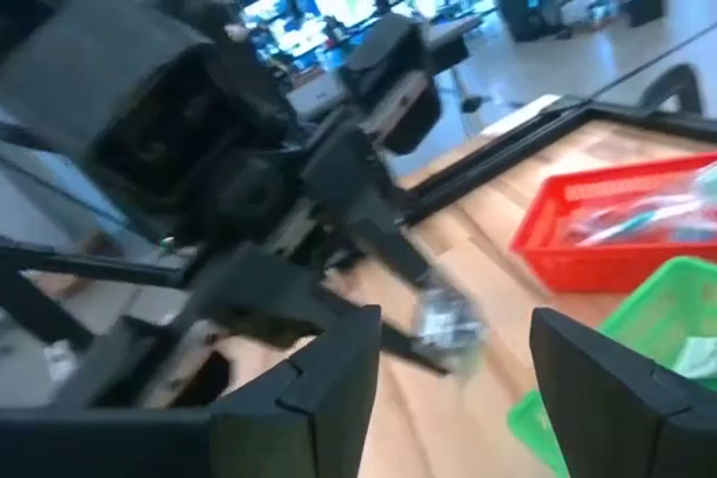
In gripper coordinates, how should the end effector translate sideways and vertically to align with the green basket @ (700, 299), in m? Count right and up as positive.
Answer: [0.157, -0.068]
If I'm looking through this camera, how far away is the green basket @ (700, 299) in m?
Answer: 0.266
